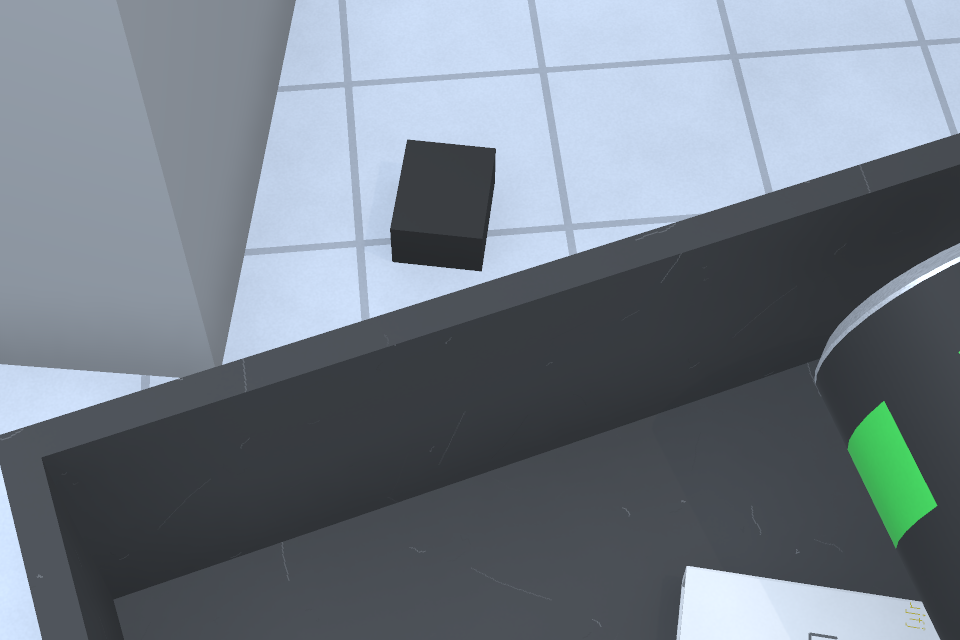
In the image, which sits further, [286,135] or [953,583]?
[286,135]

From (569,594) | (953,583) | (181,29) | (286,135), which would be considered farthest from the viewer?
(286,135)

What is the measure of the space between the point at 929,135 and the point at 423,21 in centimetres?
15.3

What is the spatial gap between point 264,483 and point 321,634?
4.1cm

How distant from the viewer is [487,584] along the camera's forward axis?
1.180 ft

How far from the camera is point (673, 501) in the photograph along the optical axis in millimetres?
372

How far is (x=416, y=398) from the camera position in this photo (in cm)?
33.2

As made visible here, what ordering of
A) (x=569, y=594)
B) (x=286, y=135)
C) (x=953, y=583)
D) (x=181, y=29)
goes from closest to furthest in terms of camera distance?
(x=953, y=583), (x=181, y=29), (x=569, y=594), (x=286, y=135)

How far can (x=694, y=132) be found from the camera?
0.438 meters

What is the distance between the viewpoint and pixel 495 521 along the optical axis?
1.209 ft

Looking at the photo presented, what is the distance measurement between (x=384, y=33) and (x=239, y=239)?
9.0 centimetres

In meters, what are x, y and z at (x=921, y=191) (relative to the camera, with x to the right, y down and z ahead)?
(0.099, -0.029, 0.341)

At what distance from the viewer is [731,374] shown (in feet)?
1.253

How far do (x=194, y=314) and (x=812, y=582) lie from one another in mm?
160

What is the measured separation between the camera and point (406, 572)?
1.185 feet

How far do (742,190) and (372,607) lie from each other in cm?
15.9

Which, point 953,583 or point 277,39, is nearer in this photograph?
point 953,583

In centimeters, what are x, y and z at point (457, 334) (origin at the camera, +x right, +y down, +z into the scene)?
(-0.5, 0.3, 31.7)

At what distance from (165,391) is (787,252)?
14.0 centimetres

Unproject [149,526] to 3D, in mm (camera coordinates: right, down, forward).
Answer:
(-73, 45, 335)

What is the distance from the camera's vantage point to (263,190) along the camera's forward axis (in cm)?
42.6

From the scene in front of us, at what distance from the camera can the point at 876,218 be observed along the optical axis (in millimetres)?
343

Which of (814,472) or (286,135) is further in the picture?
(286,135)
